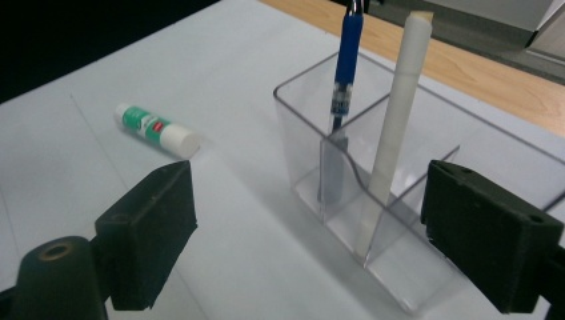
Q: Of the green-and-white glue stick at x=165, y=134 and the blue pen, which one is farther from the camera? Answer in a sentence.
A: Seen from the camera, of the blue pen and the green-and-white glue stick at x=165, y=134 the further one is the green-and-white glue stick.
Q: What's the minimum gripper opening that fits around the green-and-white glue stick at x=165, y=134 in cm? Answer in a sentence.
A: The width of the green-and-white glue stick at x=165, y=134 is 2.4 cm.
